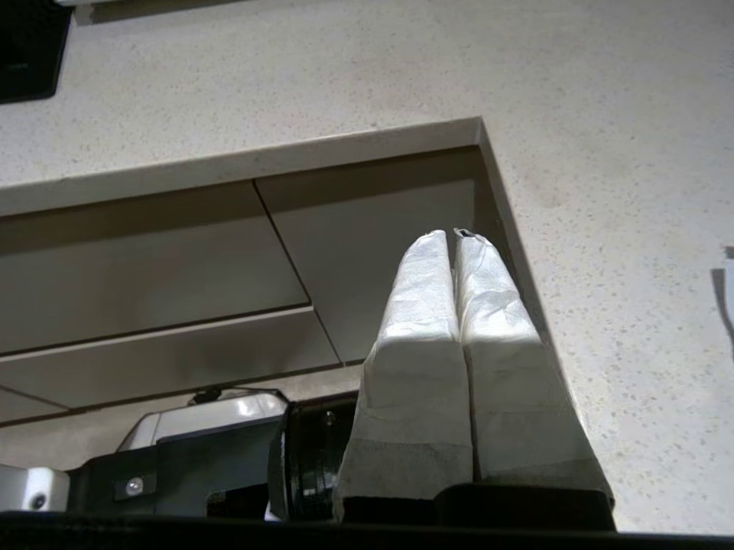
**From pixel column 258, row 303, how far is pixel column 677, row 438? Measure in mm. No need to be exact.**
It comes to 570 mm.

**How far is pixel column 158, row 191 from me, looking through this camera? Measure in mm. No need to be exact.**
It's about 478 mm away.

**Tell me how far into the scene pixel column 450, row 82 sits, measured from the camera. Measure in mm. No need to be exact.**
Maybe 454 mm.

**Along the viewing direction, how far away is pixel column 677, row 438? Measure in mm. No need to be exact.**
About 303 mm from the camera.

